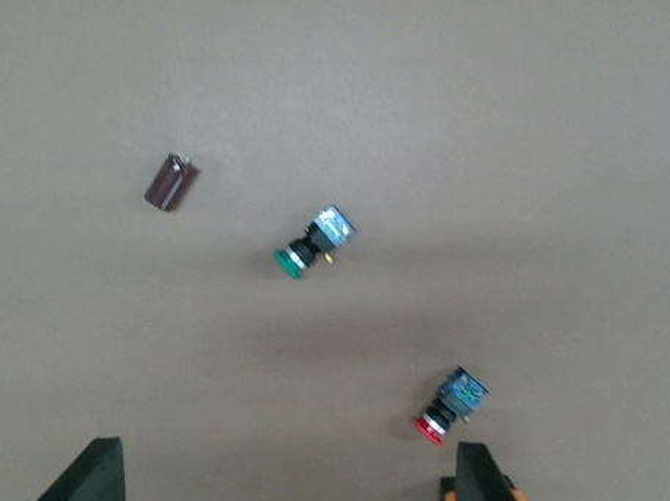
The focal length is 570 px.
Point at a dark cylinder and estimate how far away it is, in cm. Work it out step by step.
Position in the image: (169, 180)
Edge pixels: (157, 207), (187, 158)
Size in pixels = sqrt((187 - 157)**2 + (207 - 158)**2) = 57 px
True size ~ 5.5 cm
Distance from the camera = focal length * true size / size in pixels = 570 * 5.5 / 57 = 55.0 cm
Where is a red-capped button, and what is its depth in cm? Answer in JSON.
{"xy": [450, 406], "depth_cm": 57.9}
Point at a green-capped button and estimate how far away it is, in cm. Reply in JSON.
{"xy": [314, 242], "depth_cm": 55.6}
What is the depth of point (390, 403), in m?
0.606
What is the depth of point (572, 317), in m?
0.599
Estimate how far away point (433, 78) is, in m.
0.562
